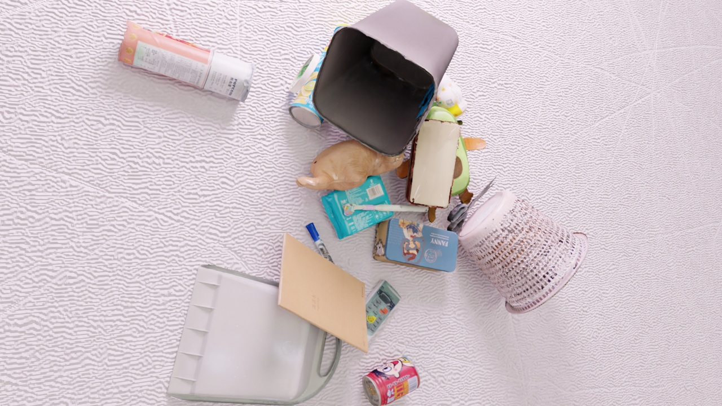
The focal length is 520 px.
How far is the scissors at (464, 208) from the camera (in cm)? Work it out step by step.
Edge pixels: (494, 178), (456, 232)
Real size across the view ≈ 14.7 cm
Apparent size = √((494 - 456)² + (232 - 178)²) = 66 px
Distance from the camera = focal length · real size / apparent size = 520 · 14.7 / 66 = 115.8 cm
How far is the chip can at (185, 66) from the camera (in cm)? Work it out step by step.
Edge pixels: (122, 40), (250, 86)
Real size across the view ≈ 23.3 cm
Apparent size = √((250 - 122)² + (86 - 40)²) = 136 px
Distance from the camera = focal length · real size / apparent size = 520 · 23.3 / 136 = 89.1 cm
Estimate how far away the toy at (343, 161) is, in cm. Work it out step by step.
Edge pixels: (296, 182), (403, 154)
Real size across the view ≈ 20.6 cm
Apparent size = √((403 - 296)² + (182 - 154)²) = 111 px
Distance from the camera = focal length · real size / apparent size = 520 · 20.6 / 111 = 96.5 cm
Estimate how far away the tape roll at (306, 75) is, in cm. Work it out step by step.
Edge pixels: (318, 53), (292, 93)
Real size across the view ≈ 8.8 cm
Apparent size = √((318 - 292)² + (93 - 53)²) = 48 px
Distance from the camera = focal length · real size / apparent size = 520 · 8.8 / 48 = 95.3 cm
